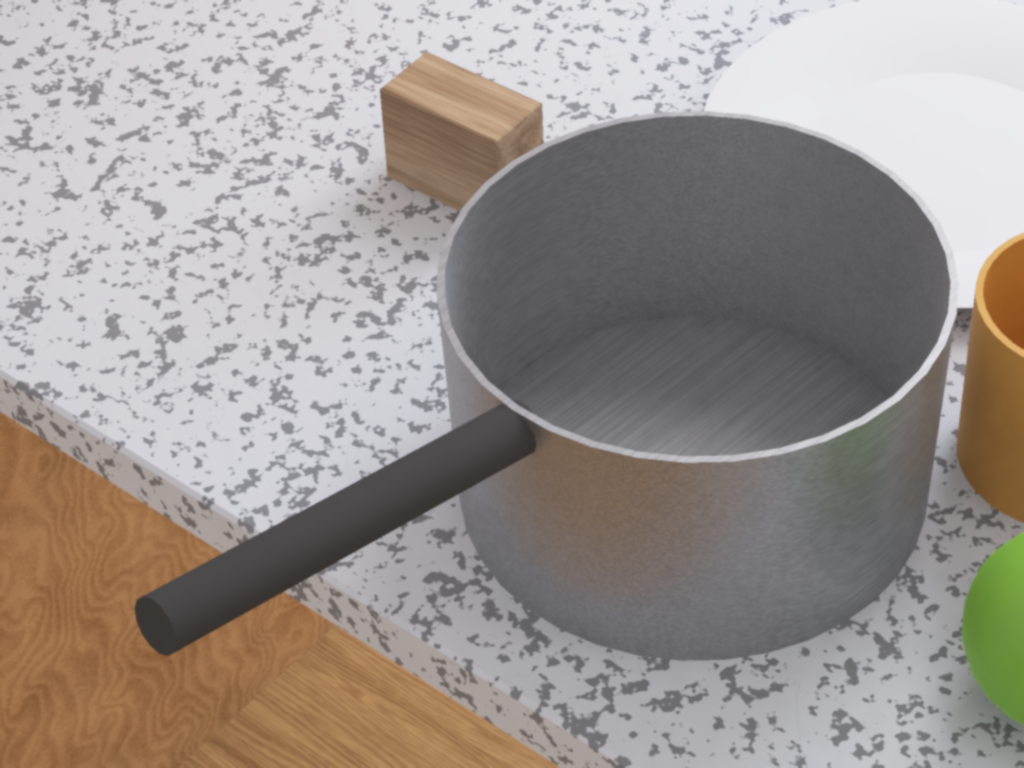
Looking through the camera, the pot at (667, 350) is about 1132 mm away.
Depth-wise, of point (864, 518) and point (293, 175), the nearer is point (864, 518).
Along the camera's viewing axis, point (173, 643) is 855 mm out.
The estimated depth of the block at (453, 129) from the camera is 1173 mm.
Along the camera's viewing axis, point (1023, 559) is 953 mm out.
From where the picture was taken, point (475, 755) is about 1817 mm away.
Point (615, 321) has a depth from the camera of 1141 mm.
